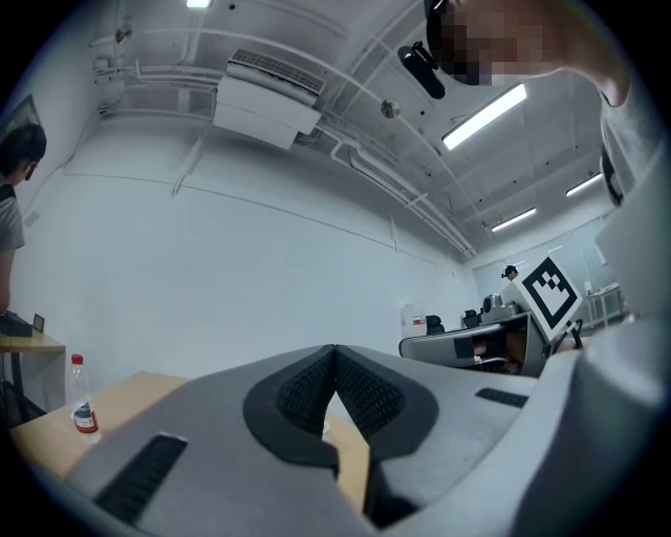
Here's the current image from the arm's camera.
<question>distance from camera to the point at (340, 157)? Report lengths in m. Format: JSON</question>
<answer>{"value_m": 1.60}</answer>
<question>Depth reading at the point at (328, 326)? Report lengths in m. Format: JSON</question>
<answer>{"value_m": 1.34}</answer>
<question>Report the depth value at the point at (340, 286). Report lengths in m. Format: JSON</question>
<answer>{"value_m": 1.54}</answer>
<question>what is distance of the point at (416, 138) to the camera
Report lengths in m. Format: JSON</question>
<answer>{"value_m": 1.92}</answer>
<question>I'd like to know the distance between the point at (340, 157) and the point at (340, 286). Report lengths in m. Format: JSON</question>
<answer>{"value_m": 1.44}</answer>
